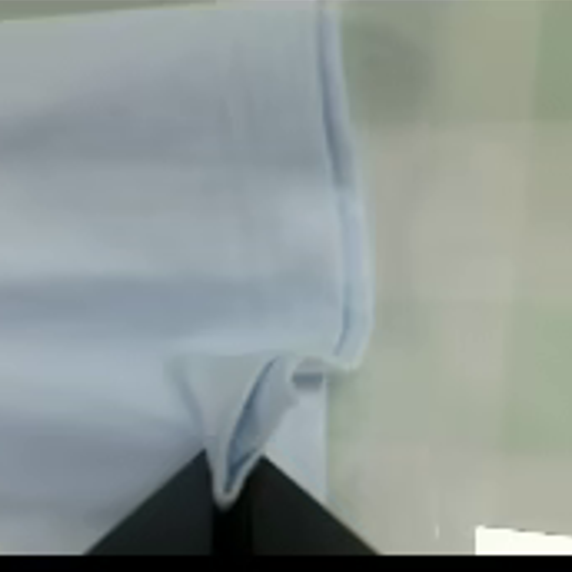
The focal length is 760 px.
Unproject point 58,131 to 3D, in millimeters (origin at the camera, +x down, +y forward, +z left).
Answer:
(-39, 192, 58)

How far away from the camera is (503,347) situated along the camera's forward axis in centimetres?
20.0

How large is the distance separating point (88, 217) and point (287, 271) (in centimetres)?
5.4

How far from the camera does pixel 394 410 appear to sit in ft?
0.690

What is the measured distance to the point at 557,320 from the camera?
0.196 meters

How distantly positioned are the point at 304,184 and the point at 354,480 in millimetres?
87

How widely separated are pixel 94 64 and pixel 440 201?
0.091 meters

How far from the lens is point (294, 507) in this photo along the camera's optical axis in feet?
0.492

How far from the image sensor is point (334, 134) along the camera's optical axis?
0.187 m

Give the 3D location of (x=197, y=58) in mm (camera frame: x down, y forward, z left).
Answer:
(-55, 185, 21)

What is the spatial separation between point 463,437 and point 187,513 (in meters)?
0.094

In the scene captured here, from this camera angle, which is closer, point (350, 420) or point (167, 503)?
point (167, 503)

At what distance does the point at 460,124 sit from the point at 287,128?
40 millimetres

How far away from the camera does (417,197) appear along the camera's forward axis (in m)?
0.189

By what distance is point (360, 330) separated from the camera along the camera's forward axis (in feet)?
0.664

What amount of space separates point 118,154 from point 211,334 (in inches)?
2.09

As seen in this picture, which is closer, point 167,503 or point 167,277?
point 167,503

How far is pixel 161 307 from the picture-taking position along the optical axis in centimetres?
20.2

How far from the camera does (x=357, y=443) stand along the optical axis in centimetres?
21.5

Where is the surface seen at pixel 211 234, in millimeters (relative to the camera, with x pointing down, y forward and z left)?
(-13, 197, 19)
